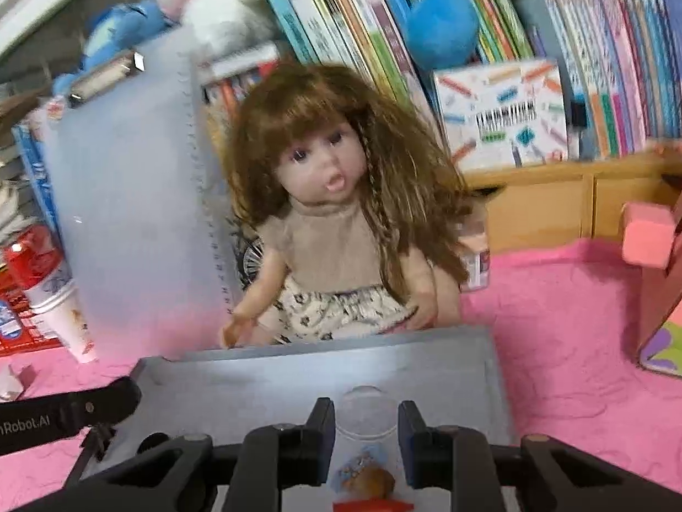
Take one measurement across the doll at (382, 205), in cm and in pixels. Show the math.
True span: about 20.0 cm
Edge pixels: (233, 204), (472, 207)
Apparent span = sqrt((472 - 233)^2 + (207 - 204)^2) = 239 px
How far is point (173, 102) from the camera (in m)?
0.307
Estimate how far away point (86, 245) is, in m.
0.370
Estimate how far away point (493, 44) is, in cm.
32.5
